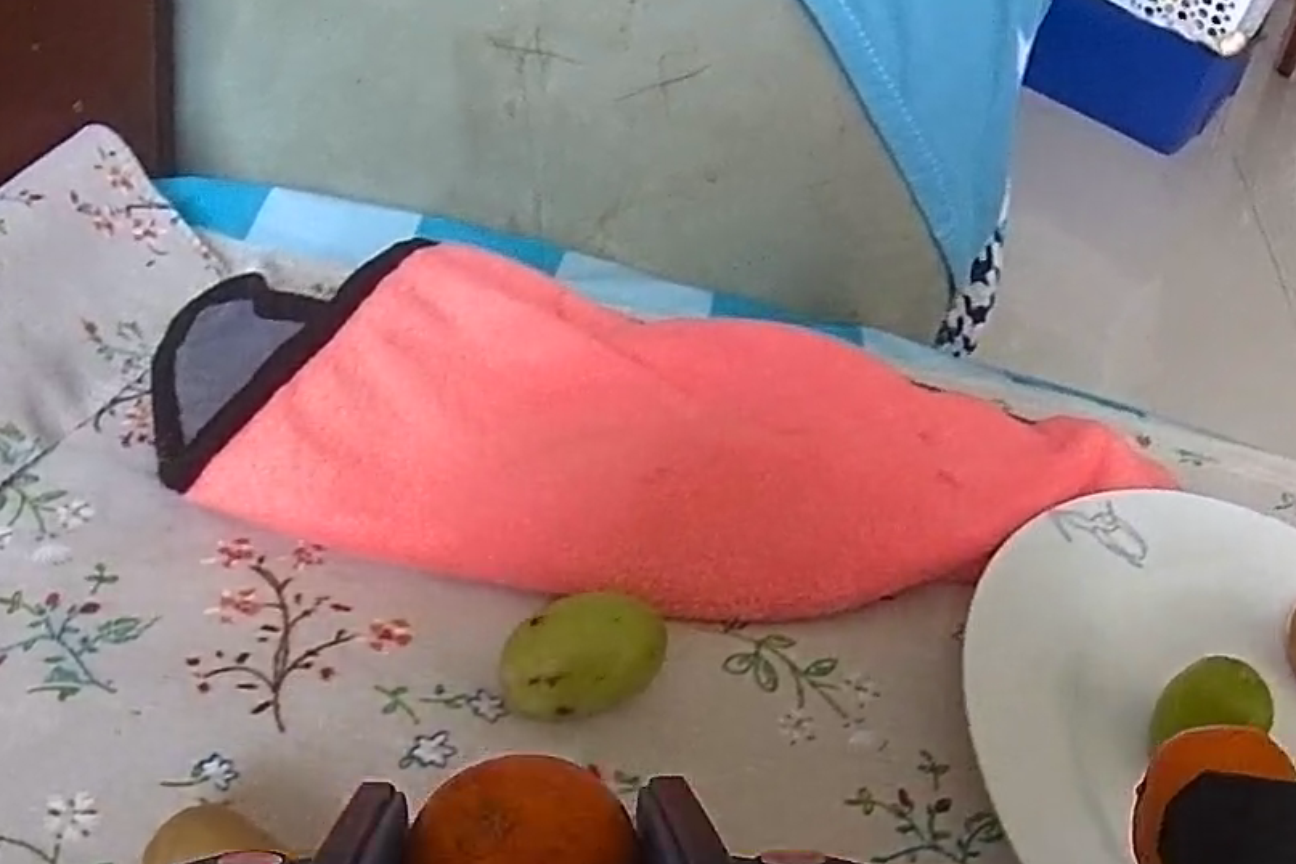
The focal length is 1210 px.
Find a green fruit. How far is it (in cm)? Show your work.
Position in the image: (588, 654)
Endpoints: (500, 668), (667, 640)
Size in pixels = √((667 − 500)² + (668 − 640)²) = 169 px
True size ≈ 3.7 cm
Depth = focal length × true size / size in pixels = 1210 × 3.7 / 169 = 26.5 cm
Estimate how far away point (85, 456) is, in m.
0.32
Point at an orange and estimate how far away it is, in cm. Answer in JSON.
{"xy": [525, 850], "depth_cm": 13.2}
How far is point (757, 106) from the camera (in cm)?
39.0
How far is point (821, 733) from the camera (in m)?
0.27
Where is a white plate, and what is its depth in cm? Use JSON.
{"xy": [1105, 596], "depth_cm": 30.3}
